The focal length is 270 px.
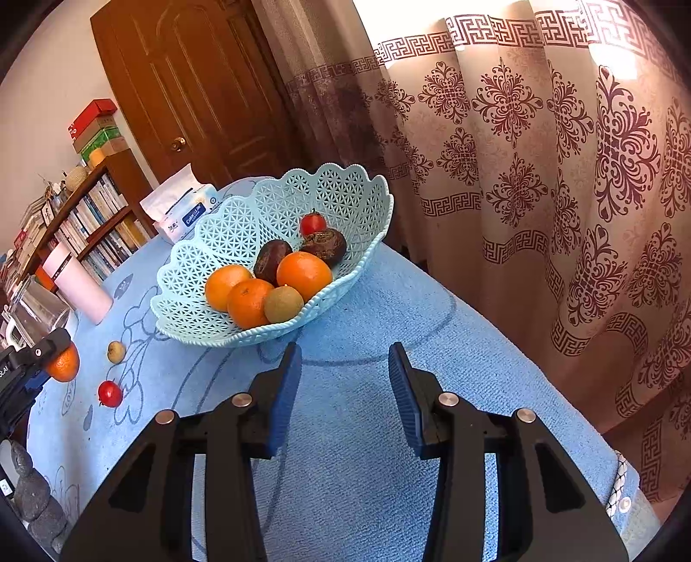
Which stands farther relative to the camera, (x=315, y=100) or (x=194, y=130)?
(x=194, y=130)

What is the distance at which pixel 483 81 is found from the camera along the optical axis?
0.249 metres

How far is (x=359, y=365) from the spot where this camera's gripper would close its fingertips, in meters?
0.024

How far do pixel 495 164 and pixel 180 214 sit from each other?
531 millimetres

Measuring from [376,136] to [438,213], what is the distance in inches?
15.27

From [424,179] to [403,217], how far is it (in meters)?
0.407

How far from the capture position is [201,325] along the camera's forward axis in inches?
7.36

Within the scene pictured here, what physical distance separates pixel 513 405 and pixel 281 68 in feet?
3.744

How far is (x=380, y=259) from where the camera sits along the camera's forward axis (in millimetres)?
213

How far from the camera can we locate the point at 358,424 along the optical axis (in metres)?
0.122

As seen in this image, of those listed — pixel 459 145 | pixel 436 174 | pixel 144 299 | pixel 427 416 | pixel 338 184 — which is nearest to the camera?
pixel 427 416

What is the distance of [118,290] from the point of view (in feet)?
1.254

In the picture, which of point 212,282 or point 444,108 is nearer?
point 212,282

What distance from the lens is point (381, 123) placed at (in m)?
0.747

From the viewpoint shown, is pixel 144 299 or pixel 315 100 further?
pixel 315 100

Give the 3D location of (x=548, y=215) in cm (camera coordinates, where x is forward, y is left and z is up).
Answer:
(37.4, -38.2, 12.5)

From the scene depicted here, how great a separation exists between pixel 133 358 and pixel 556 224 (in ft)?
1.998

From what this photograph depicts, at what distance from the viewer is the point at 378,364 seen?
145mm

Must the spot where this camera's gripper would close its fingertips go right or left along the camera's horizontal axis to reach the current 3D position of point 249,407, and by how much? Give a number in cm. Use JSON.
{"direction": "left", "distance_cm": 3.0}

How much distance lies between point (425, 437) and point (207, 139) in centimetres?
138.5

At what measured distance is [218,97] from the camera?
0.918 metres

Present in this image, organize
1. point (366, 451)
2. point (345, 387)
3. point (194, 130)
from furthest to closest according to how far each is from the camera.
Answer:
point (194, 130) → point (345, 387) → point (366, 451)

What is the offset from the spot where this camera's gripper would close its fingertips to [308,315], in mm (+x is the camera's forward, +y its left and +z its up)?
(13, 20, 19)

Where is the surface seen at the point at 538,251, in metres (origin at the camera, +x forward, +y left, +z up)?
(0.440, -0.407, 0.065)

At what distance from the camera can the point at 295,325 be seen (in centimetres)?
13.8

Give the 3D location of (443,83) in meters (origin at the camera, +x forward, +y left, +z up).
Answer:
(0.414, -0.213, 0.422)

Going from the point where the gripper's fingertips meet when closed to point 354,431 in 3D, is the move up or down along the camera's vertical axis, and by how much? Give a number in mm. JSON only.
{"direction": "down", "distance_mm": 38}
